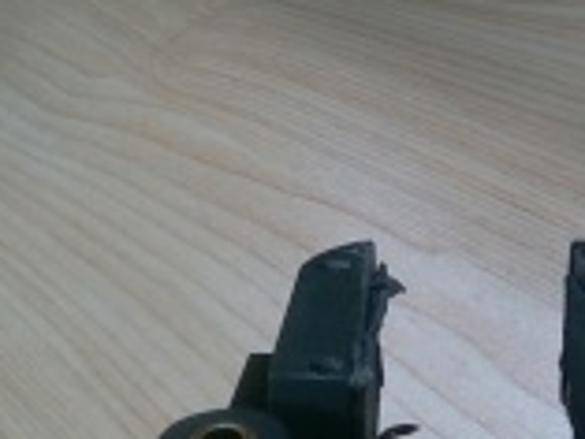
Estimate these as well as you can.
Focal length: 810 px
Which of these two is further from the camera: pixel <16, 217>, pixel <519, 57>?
pixel <16, 217>
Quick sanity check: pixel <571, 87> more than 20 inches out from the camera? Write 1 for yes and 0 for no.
0
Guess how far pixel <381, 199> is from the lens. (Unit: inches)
8.3
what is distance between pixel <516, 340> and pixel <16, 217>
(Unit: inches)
6.8
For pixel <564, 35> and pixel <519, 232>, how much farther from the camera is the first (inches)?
1.2
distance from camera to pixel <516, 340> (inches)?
6.8
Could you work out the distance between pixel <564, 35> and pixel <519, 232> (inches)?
2.5
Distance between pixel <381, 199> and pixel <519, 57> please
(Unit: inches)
2.2
